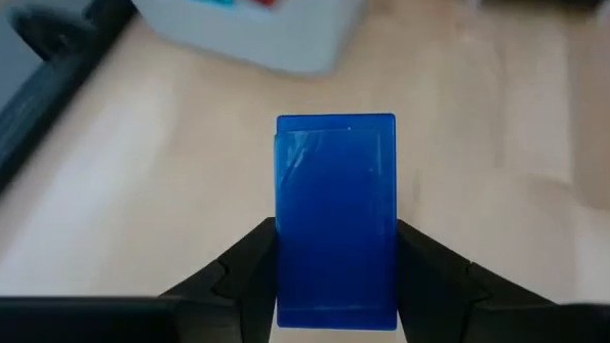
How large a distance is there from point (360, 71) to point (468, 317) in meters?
0.239

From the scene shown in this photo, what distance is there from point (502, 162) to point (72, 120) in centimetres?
33.3

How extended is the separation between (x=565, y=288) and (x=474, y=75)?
162 mm

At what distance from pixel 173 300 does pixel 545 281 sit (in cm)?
22.3

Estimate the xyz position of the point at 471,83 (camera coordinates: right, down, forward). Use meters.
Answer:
(0.130, -0.069, 0.260)

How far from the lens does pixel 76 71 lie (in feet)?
0.905

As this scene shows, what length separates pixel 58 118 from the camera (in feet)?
0.891

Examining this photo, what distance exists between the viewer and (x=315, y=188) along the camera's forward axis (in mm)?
95

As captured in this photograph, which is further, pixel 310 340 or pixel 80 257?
pixel 80 257

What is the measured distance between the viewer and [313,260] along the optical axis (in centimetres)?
9.5

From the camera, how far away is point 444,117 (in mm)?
248

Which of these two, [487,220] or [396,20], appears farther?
[396,20]

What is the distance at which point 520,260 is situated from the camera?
0.196 m

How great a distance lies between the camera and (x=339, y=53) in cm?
27.7

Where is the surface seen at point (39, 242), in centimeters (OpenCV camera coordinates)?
(-18.2, 4.9, 22.2)

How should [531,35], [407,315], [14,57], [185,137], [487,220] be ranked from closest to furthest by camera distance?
[407,315], [487,220], [185,137], [531,35], [14,57]

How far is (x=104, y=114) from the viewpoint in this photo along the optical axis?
0.888 ft

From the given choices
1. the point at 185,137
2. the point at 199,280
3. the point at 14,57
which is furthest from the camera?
the point at 14,57

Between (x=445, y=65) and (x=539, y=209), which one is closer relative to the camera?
(x=539, y=209)

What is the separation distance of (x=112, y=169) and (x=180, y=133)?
57 mm

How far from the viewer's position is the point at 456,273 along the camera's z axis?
6.9 cm

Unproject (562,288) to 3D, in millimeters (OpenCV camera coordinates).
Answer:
(146, 67, 188)

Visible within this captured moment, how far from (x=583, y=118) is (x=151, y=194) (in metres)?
0.314
